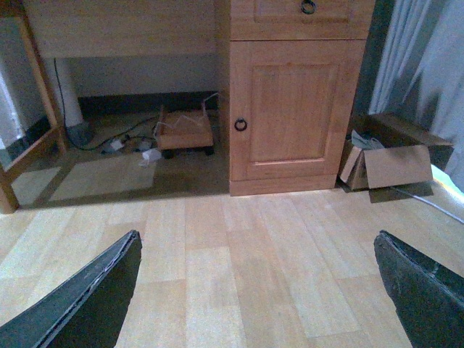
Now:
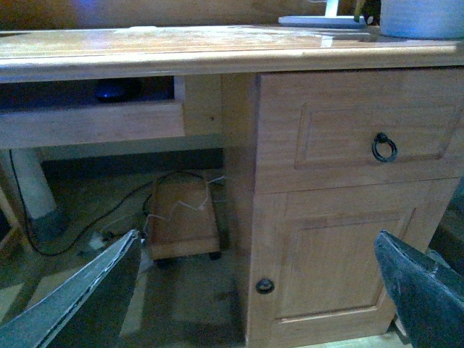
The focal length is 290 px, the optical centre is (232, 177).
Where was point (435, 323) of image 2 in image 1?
on the gripper
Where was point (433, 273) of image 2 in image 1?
on the gripper
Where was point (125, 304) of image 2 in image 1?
on the gripper
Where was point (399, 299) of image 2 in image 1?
on the gripper
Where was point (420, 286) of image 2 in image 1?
on the gripper
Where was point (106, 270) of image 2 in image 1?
on the gripper
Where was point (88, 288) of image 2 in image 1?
on the gripper
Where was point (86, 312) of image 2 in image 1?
on the gripper
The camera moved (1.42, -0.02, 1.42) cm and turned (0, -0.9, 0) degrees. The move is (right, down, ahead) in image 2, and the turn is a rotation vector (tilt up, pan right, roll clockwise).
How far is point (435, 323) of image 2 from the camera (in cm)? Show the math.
In image 1: it moves with the camera, so can't triangulate
Estimated depth ≈ 7.5 cm
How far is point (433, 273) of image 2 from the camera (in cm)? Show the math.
In image 1: it moves with the camera, so can't triangulate
Estimated depth ≈ 7.7 cm
